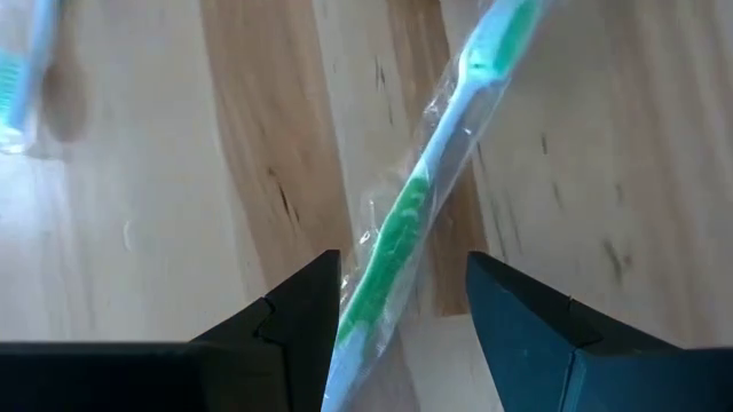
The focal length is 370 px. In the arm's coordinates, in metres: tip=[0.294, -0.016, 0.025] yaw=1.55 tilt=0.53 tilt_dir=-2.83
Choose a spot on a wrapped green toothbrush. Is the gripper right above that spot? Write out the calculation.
Wrapped green toothbrush: pixel (426, 196)
Spot straight below the gripper: (407, 272)
Offset right in the image: about 0.006 m
Offset up in the image: about 0.025 m
Image right, in the arm's axes = (cos(yaw), sin(yaw)) = (cos(1.55), sin(1.55)) = (0.021, 1.000)
Image up, in the arm's axes = (-sin(yaw), cos(yaw)) = (-1.000, 0.021)
Move = offset right * image right + offset up * image up = 0.006 * (0.021, 1.000) + 0.025 * (-1.000, 0.021) = (-0.025, 0.007) m
Goal = tip + move = (0.294, -0.016) + (-0.025, 0.007) = (0.269, -0.009) m
Distance to move = sqrt((-0.025)^2 + 0.007^2) = 0.026 m
Lined up (within 0.02 m)? 0.026 >= 0.02, so no
